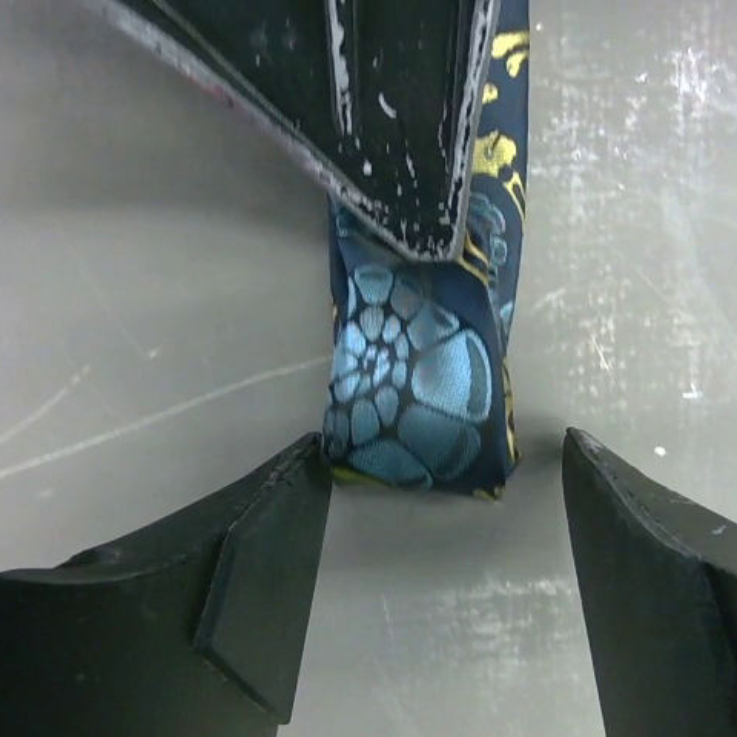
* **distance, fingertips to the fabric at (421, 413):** 1.2 in
